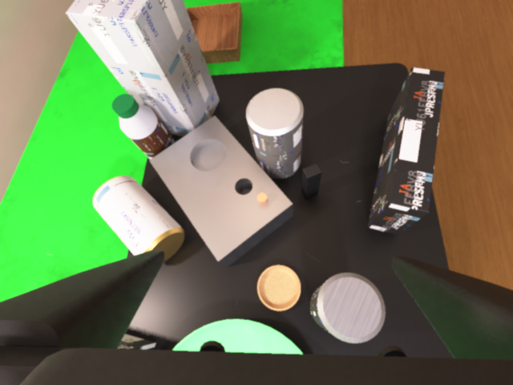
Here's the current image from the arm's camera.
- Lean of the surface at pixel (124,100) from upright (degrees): 90 degrees
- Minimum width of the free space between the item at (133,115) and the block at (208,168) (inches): 0.8 inches
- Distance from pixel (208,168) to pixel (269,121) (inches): 5.0 inches
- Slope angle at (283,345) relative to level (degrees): 39 degrees
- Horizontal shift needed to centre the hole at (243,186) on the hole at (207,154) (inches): 2.8 inches
